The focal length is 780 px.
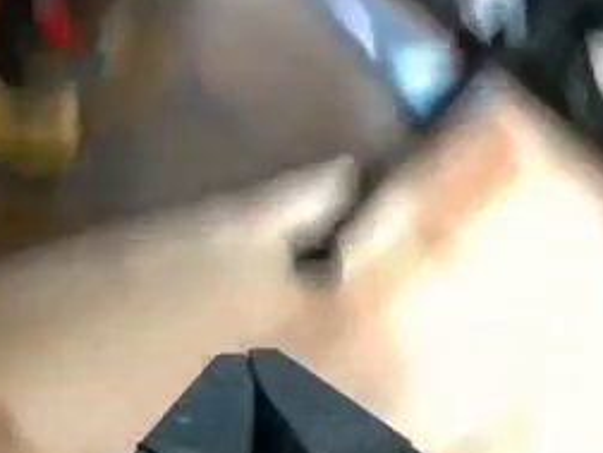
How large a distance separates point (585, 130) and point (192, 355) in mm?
447

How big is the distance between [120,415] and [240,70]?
16.1 centimetres

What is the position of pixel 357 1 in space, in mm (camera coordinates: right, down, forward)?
(41, -178, 640)

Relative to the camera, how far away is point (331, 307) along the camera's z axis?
0.437 metres

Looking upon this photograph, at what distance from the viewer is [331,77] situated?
369mm

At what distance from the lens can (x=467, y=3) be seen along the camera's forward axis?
27.64 inches

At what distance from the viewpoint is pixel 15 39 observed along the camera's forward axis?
0.215 metres

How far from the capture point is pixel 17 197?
24.9cm

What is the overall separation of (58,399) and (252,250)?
147mm

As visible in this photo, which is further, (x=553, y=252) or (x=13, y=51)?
(x=553, y=252)

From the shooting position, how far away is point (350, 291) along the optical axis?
1.484 ft

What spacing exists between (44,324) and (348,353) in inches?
6.45

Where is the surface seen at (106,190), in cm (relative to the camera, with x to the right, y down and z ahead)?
(-6.8, -1.3, 26.5)

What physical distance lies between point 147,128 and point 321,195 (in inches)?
8.27

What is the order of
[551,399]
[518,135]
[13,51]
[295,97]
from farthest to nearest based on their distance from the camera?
[518,135]
[551,399]
[295,97]
[13,51]

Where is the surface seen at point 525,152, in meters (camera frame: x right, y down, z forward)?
(0.166, -0.056, 0.631)

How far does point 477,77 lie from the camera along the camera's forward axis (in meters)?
0.352

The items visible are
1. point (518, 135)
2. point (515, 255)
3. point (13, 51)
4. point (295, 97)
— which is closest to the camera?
point (13, 51)

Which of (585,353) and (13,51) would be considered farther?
(585,353)

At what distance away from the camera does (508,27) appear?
335 mm

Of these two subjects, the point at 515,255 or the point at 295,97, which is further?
the point at 515,255

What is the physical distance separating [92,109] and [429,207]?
0.979 ft

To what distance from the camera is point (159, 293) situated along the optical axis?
1.267 feet
